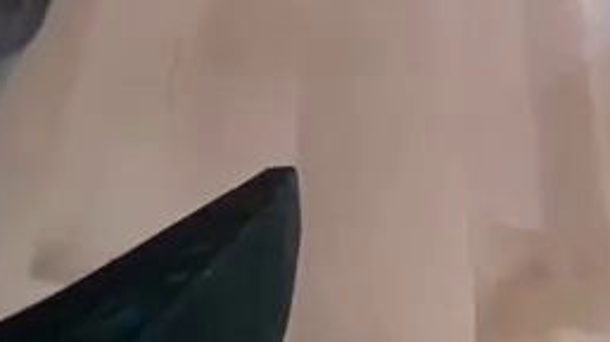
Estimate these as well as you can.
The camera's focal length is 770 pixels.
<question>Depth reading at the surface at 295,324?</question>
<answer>320 mm.</answer>
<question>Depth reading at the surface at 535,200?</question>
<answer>399 mm.</answer>
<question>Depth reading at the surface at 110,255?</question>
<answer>298 mm.</answer>
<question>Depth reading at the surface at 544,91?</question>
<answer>433 mm.</answer>
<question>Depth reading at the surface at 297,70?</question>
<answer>362 mm.</answer>
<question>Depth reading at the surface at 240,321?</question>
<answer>87 mm.</answer>
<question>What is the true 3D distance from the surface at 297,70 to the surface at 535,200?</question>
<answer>144 mm.</answer>
